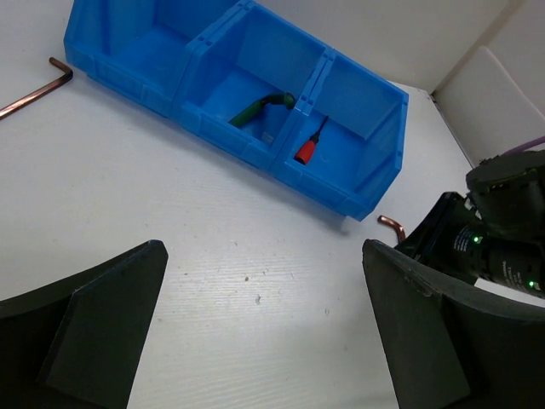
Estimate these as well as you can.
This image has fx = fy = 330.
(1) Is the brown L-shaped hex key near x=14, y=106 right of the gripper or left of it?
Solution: Left for the brown L-shaped hex key near x=14, y=106.
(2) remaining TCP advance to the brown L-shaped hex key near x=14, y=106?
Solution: It's 263 millimetres.
